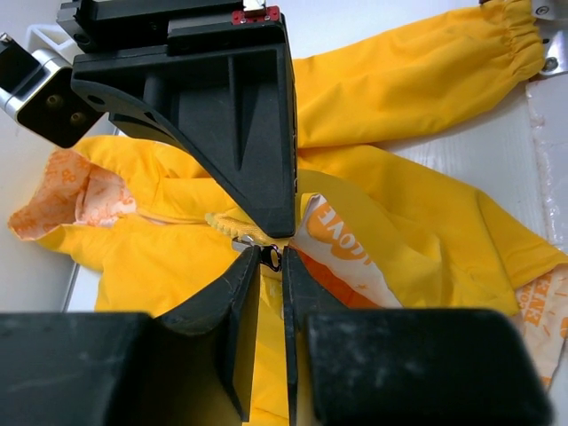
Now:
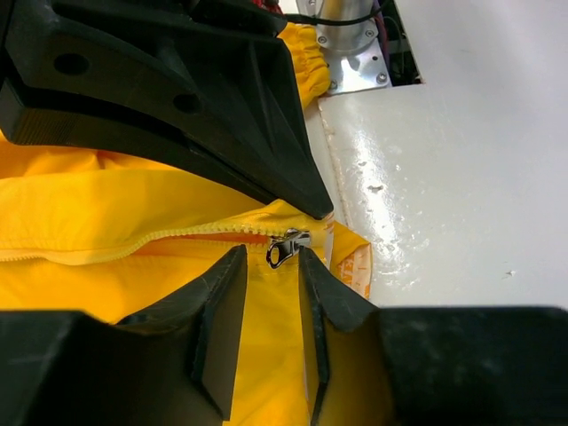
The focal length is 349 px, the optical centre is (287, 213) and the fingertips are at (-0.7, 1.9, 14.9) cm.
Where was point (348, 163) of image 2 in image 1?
[560, 161]
